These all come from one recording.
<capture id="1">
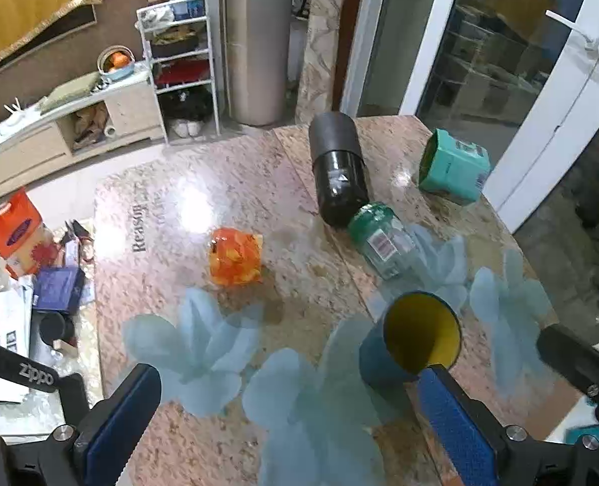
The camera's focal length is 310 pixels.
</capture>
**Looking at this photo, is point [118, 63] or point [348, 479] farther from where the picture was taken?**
point [118, 63]

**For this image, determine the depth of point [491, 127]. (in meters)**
2.14

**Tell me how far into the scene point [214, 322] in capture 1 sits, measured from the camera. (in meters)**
0.33

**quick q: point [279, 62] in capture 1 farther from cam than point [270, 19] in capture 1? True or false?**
True.

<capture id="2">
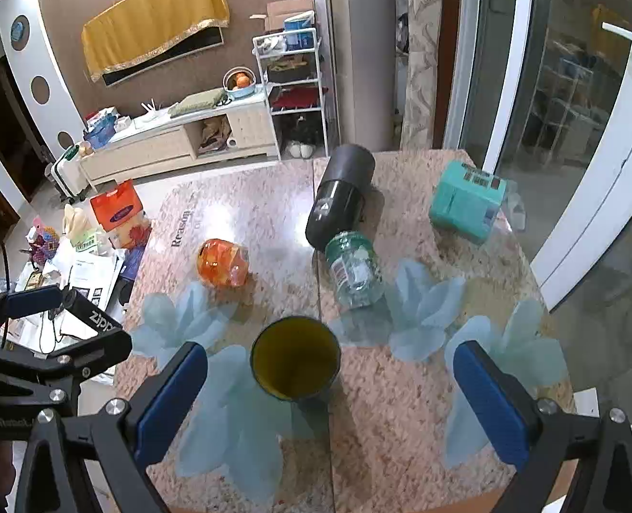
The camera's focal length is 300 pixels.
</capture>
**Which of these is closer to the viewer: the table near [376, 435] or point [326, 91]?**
table near [376, 435]

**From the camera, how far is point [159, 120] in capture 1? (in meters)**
1.49

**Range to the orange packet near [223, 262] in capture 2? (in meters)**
0.37

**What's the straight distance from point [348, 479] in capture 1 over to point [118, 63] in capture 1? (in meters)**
1.84

